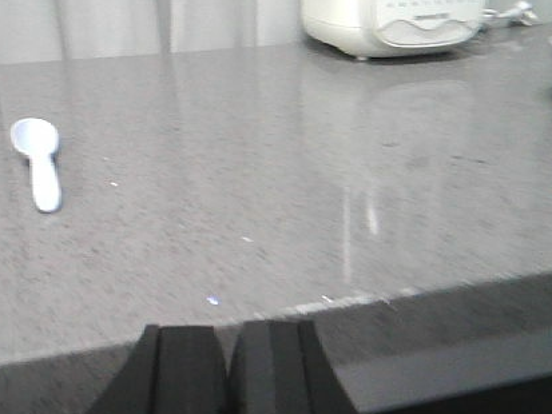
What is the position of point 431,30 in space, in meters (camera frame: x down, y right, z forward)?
(-0.210, 0.182, 0.797)

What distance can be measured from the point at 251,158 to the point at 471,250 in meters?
0.202

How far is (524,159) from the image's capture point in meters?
0.526

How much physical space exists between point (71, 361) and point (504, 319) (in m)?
0.236

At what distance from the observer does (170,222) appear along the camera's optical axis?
1.401 ft

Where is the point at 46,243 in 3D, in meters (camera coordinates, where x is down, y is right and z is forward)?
(0.023, -0.142, 0.399)

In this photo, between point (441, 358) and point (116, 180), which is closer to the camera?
point (441, 358)

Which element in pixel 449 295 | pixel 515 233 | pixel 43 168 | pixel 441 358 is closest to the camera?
pixel 449 295

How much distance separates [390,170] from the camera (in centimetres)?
50.8

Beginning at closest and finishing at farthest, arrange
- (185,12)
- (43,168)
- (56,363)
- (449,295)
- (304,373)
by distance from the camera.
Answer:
(304,373) < (56,363) < (449,295) < (43,168) < (185,12)

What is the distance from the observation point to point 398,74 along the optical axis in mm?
773

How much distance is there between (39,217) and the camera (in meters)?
0.434

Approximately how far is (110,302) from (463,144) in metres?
0.340

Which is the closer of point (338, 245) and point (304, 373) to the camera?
point (304, 373)

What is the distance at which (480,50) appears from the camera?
0.883 m

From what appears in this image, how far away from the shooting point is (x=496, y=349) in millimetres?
402

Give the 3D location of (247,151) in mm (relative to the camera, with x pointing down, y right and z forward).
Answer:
(-46, -23, 546)

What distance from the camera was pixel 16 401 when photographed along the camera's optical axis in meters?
0.306

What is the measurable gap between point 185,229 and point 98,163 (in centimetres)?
14.4

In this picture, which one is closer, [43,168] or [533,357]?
[533,357]

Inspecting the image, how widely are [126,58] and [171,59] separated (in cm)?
6.5

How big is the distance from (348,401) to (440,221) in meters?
0.350

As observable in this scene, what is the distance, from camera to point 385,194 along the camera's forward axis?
46.8 cm
